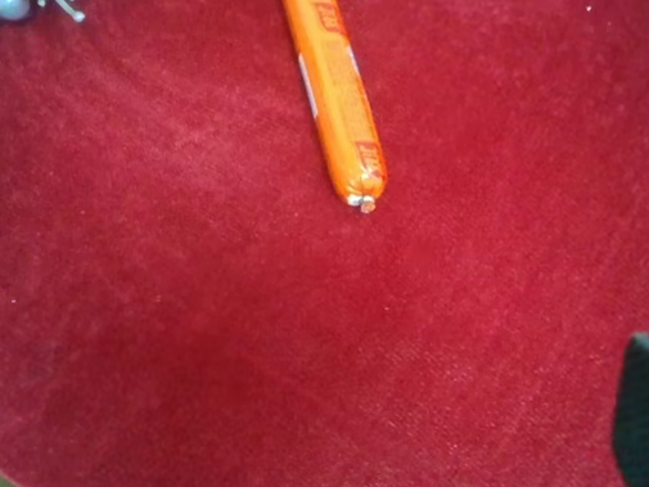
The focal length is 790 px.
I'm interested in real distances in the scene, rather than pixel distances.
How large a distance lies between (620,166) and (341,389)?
0.601 ft

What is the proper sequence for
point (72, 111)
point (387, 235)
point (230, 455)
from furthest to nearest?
point (72, 111)
point (387, 235)
point (230, 455)

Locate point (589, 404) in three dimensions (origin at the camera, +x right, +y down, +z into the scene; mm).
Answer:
(119, 72, 355)

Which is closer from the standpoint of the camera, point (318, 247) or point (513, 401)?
point (513, 401)

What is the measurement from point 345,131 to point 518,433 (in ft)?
0.539

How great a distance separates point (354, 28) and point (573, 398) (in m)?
0.236

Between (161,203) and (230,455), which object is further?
(161,203)

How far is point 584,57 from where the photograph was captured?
1.421 feet

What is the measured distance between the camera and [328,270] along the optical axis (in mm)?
391

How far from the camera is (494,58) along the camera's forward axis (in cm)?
43.7

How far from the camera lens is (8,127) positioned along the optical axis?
0.441 meters

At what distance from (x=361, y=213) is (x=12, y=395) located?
18.9 centimetres

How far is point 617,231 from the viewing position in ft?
1.274

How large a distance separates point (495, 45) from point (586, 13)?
0.056 metres

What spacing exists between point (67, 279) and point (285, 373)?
4.81 inches

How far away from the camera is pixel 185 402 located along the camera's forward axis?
36.8cm

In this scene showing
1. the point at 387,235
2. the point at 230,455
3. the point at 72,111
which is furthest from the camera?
the point at 72,111

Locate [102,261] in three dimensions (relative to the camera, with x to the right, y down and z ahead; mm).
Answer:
(-112, 9, 402)

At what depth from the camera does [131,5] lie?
0.471 m

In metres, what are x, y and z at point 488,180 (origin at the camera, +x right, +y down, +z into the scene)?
(0.085, -0.033, 0.406)

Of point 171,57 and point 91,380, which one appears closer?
point 91,380

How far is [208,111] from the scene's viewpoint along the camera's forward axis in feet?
1.431

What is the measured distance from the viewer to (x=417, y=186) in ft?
1.336
